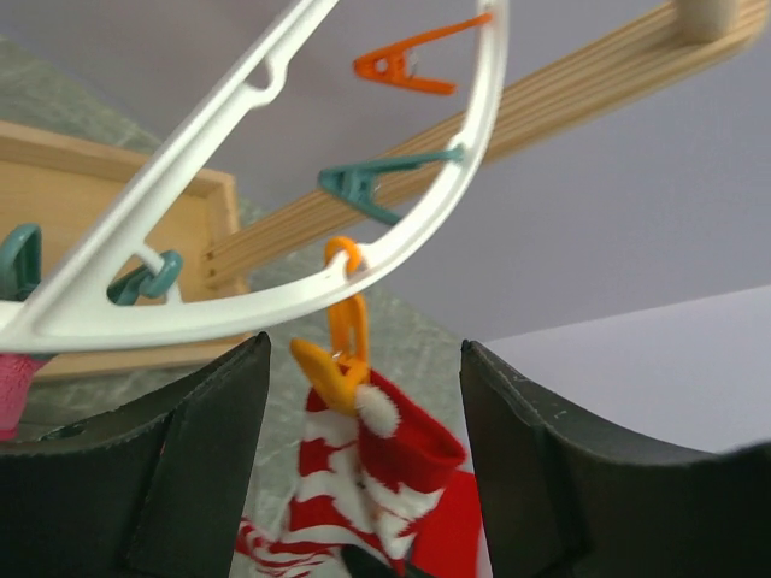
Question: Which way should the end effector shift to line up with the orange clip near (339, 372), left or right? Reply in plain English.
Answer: Left, judging by the image.

